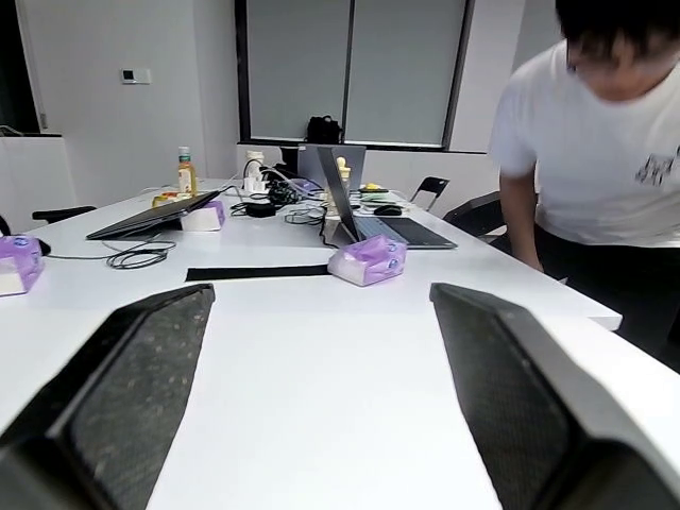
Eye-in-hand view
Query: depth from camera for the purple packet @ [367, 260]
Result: 21.9 inches or so.
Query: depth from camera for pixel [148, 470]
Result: 2.6 inches or so.
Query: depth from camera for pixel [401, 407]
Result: 11.8 inches or so.
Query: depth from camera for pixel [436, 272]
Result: 25.3 inches or so.
